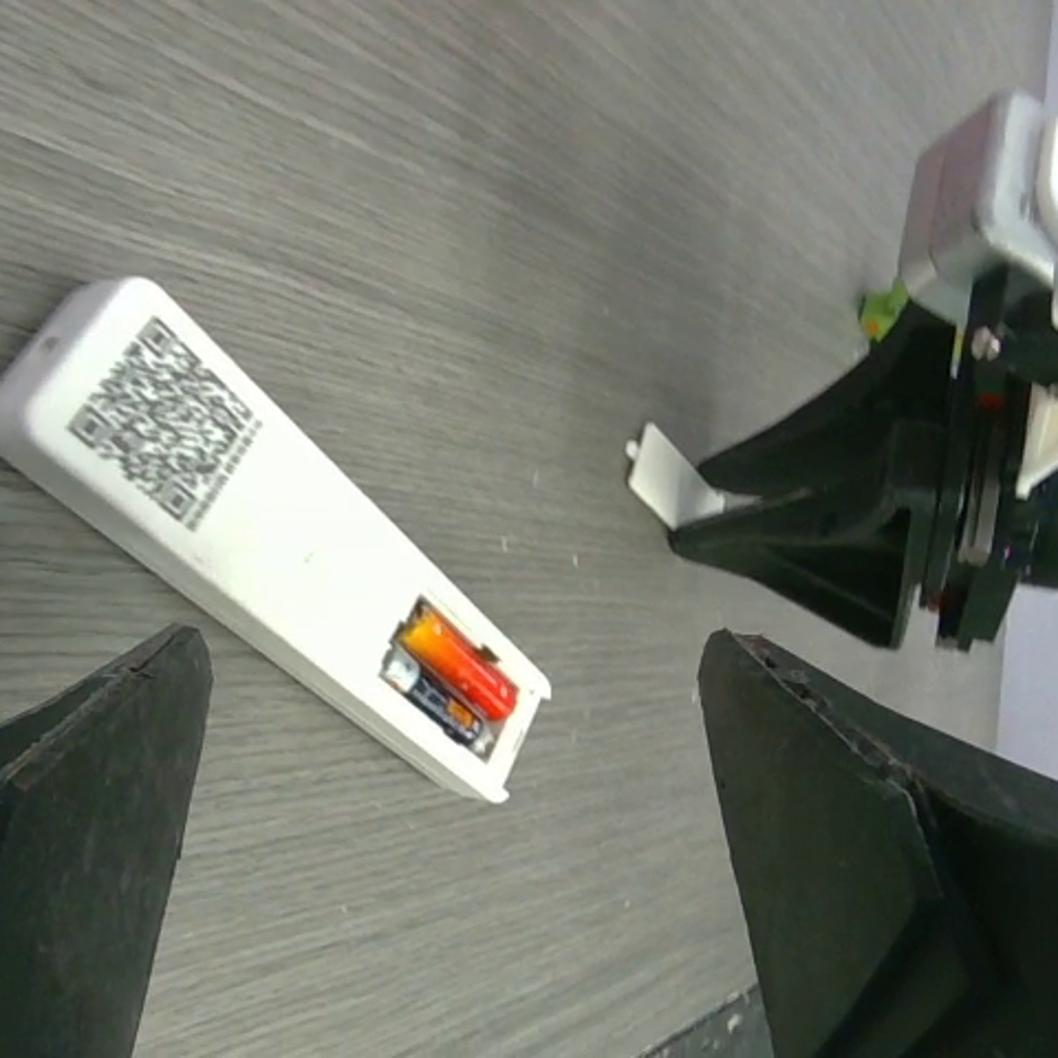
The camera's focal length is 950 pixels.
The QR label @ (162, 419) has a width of 1 inch.
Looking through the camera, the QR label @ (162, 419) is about 6 inches away.
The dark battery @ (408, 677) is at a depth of 8 inches.
